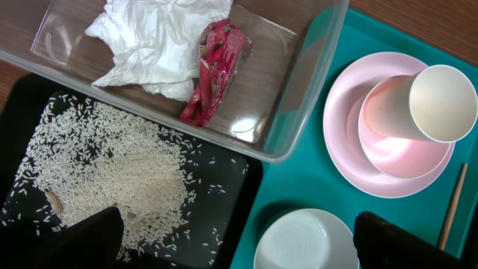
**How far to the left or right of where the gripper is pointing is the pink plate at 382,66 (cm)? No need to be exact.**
19 right

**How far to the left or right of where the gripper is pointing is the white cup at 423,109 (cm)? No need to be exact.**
20 right

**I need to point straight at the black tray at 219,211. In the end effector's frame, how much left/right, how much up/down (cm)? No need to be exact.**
2 left / 14 down

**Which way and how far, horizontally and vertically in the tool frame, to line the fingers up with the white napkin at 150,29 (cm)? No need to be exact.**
10 left / 6 up

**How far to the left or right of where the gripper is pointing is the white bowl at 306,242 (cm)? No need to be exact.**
9 right

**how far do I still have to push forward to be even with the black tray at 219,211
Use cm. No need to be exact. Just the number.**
16

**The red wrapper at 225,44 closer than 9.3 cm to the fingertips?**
No.

